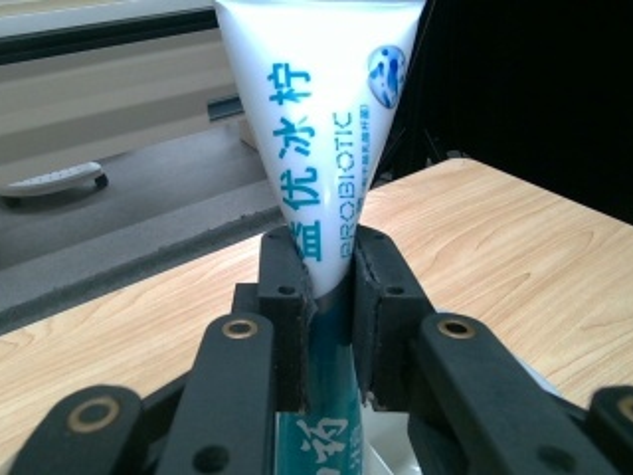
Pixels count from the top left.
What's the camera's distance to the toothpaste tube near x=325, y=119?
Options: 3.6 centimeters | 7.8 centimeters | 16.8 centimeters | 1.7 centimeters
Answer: 7.8 centimeters
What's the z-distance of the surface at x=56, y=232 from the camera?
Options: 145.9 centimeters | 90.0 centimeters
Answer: 145.9 centimeters
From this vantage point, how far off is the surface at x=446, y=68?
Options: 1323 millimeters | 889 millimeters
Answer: 1323 millimeters
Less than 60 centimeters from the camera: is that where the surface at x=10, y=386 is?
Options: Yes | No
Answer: Yes
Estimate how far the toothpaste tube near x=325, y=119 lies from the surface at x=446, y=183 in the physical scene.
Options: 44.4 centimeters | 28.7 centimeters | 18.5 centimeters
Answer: 44.4 centimeters
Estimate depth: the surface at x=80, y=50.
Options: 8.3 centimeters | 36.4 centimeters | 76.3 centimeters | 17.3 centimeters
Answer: 76.3 centimeters
